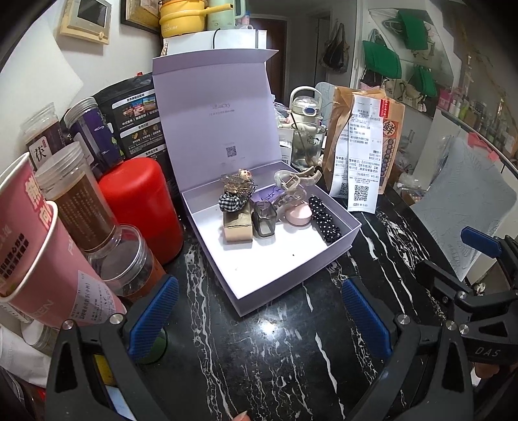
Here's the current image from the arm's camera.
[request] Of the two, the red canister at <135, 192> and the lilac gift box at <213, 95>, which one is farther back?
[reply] The lilac gift box
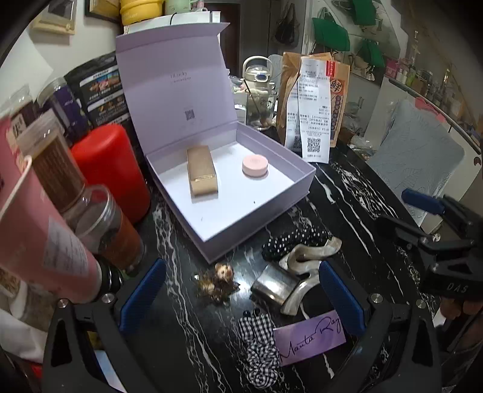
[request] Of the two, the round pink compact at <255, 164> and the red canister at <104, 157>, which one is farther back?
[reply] The round pink compact
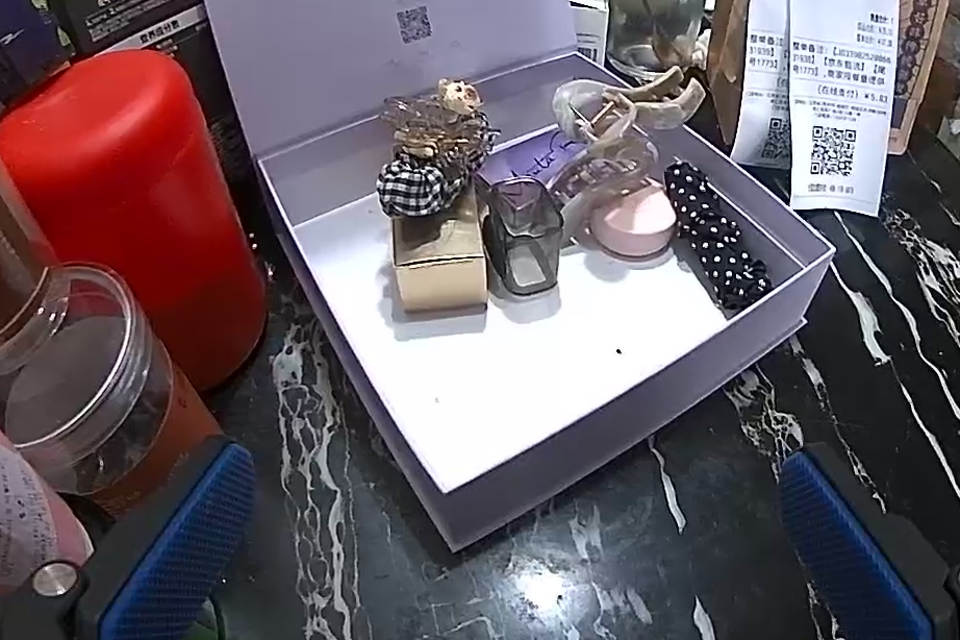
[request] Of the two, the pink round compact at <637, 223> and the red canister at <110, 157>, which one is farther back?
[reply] The pink round compact
